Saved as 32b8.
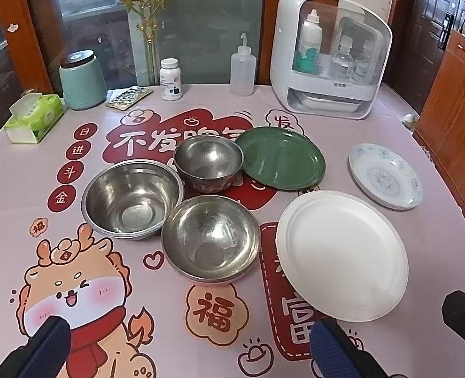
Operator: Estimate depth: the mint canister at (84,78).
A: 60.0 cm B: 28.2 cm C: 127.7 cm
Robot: A
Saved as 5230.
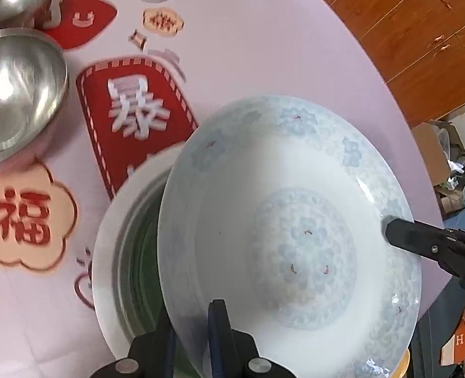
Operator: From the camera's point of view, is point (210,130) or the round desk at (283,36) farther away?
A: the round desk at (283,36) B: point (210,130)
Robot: A
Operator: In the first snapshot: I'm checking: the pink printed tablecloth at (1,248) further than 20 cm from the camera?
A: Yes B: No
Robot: A
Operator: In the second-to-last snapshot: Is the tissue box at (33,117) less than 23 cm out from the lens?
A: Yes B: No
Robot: B
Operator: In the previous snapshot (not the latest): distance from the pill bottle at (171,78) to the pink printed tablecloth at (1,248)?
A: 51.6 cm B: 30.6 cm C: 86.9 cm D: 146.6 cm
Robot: A
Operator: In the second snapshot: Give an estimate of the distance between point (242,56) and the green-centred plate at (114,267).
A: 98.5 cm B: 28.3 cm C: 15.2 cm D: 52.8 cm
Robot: B
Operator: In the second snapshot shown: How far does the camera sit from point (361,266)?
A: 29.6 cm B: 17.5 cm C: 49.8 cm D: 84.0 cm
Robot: B
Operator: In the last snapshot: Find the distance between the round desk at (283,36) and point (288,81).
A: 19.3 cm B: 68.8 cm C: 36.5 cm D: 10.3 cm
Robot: D
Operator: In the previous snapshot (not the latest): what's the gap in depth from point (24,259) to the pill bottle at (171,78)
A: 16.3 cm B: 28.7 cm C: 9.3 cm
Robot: B
